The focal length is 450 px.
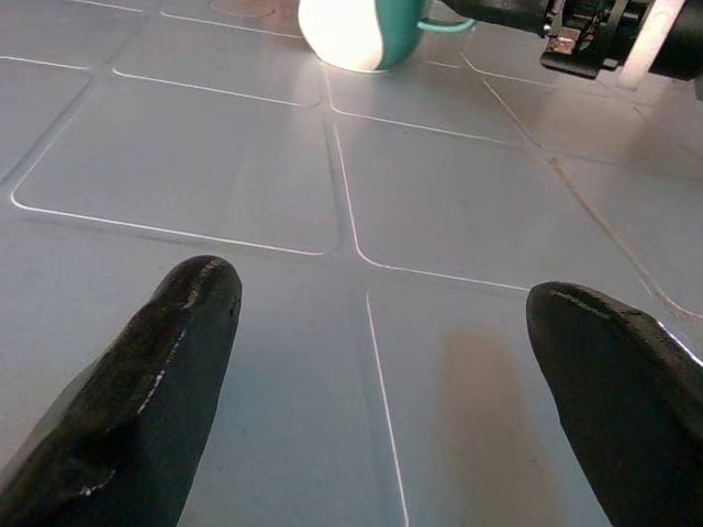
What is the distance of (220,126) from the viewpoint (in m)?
0.20

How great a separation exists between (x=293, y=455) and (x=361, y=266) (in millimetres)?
67

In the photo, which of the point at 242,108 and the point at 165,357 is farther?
the point at 242,108

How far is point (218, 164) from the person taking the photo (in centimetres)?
17.3

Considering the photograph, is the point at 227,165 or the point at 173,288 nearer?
the point at 173,288

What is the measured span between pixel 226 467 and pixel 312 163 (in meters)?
0.13

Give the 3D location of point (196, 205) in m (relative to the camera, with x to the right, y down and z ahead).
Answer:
(-0.054, -0.020, 0.152)

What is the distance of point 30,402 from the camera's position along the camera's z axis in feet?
0.30

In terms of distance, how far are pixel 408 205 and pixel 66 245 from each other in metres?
0.12

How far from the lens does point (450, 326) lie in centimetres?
13.2

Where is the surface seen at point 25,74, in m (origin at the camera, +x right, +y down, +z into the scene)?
(-0.145, -0.085, 0.197)

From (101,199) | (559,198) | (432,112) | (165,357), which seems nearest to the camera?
(165,357)

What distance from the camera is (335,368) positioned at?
114 mm

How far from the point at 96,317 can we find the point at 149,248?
0.03 meters

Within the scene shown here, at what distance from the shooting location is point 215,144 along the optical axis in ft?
0.60

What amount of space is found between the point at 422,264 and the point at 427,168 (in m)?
0.07

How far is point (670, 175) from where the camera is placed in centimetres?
25.6

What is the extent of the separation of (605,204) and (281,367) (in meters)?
0.18

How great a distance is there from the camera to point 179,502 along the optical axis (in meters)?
0.07

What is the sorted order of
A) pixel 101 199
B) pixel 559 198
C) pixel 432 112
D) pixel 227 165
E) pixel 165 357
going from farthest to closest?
pixel 432 112 → pixel 559 198 → pixel 227 165 → pixel 101 199 → pixel 165 357

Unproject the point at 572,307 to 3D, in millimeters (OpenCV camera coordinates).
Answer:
(42, 8, 85)

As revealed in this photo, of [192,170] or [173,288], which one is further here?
[192,170]

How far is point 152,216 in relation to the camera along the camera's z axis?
0.468ft
